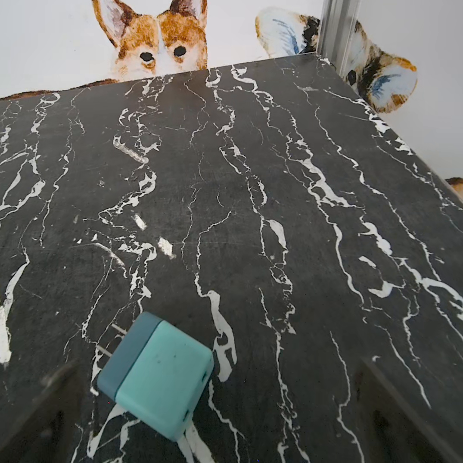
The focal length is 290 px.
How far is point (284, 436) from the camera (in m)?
0.147
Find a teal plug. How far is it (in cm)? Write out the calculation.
Position in the image: (155, 374)
Opposite edges: (117, 348), (198, 399)
Size in the image = √((198 - 117)² + (399 - 348)²) = 96 px
Physical size ≈ 4.9 cm
Distance from the camera = focal length × physical size / size in the image = 290 × 4.9 / 96 = 14.8 cm
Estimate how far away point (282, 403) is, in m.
0.156
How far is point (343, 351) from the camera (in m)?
0.170
